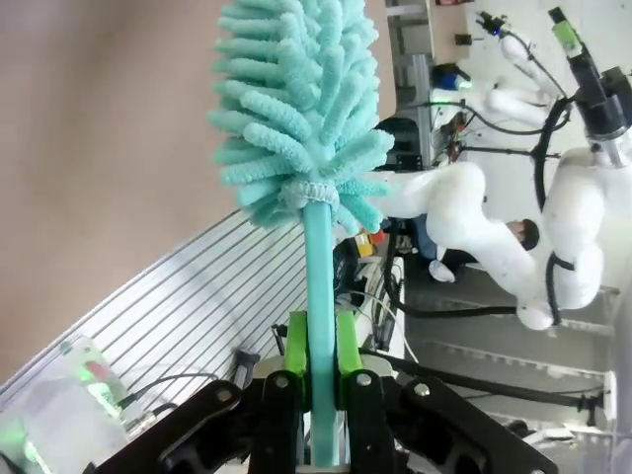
Input: Tell me the depth offset from the spot at (176, 245) to the spot at (513, 207). I need it in metres.
Output: 2.64 m
Input: What's the z-distance of the spot at (75, 157) from the camera? I need it in metres.
Output: 0.28 m
Input: Estimate the camera's range to the spot at (617, 234). I need it in metres.
Output: 2.57 m
Input: Tell which is farther away: the spot at (615, 346) or the spot at (441, 213).
Output: The spot at (615, 346)
Input: Tell me the distance from the viewpoint to the spot at (503, 202). I need it in metres.
Output: 3.08 m
